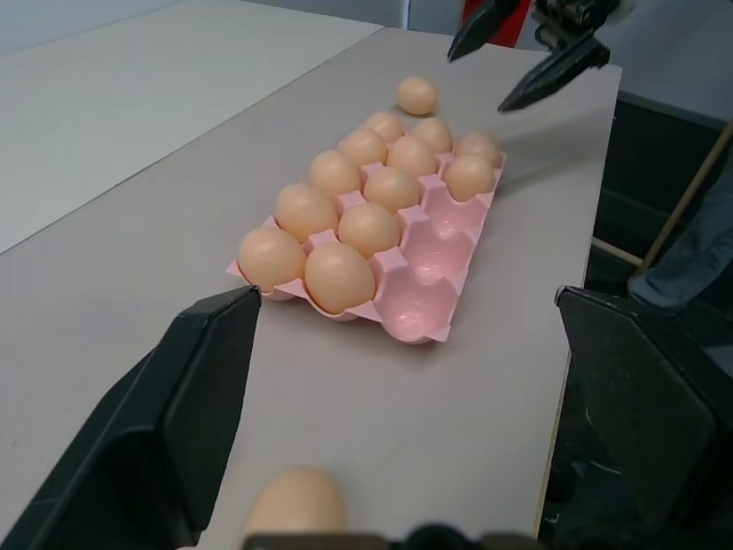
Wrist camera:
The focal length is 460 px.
The breadth of the egg at pixel 339,277 is about 36mm.
